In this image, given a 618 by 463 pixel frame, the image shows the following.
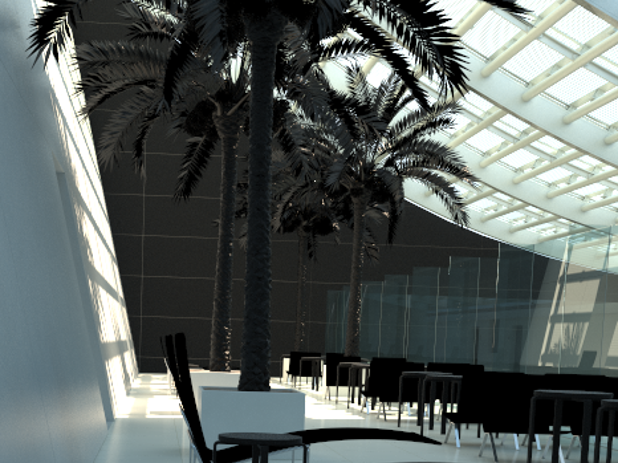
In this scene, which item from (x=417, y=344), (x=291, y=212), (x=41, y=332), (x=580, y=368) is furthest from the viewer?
(x=291, y=212)

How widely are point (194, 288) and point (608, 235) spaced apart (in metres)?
22.8

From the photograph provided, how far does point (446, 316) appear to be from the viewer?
22091 millimetres

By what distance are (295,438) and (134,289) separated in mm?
28935

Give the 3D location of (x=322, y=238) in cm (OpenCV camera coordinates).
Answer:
(42, 23, 3675)

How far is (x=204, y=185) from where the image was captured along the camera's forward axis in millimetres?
36427

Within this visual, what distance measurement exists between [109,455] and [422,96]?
5366 millimetres

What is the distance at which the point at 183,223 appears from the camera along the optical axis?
119ft

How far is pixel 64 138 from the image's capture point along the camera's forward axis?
17.2 meters

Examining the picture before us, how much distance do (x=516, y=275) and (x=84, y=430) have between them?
9021mm

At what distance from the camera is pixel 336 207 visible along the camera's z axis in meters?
32.7

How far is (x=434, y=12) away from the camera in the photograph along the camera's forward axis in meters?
11.7

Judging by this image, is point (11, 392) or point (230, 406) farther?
point (230, 406)

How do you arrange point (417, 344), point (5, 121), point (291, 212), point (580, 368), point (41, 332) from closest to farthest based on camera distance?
1. point (41, 332)
2. point (5, 121)
3. point (580, 368)
4. point (417, 344)
5. point (291, 212)

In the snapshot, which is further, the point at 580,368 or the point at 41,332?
the point at 580,368

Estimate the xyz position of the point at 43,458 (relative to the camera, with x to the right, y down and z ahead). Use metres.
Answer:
(-1.51, 1.26, 6.41)

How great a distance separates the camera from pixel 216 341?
56.7 ft

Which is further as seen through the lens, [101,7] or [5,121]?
[101,7]

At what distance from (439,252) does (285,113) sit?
18921mm

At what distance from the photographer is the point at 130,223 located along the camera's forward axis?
36.0 metres

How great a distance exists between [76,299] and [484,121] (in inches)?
651

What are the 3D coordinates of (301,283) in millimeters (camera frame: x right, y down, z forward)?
(-207, 1461, 33373)

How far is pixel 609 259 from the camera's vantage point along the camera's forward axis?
14437 mm
